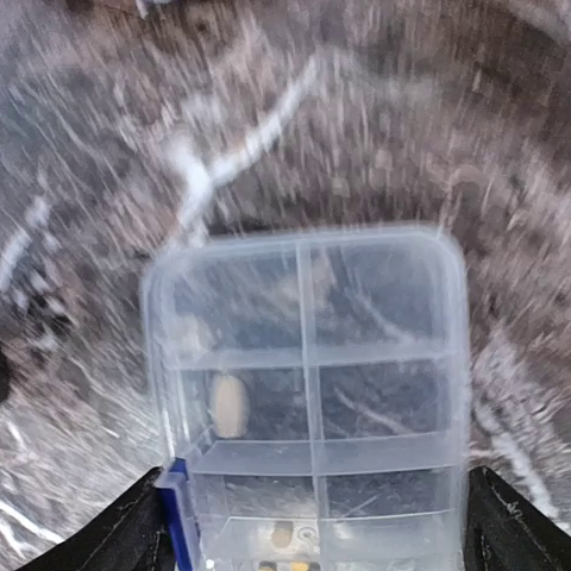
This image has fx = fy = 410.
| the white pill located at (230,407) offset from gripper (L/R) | Left by 2.4 cm |
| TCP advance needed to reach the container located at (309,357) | 2.2 cm |
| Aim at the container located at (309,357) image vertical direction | Up |
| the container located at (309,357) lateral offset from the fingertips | Left by 0.3 cm |
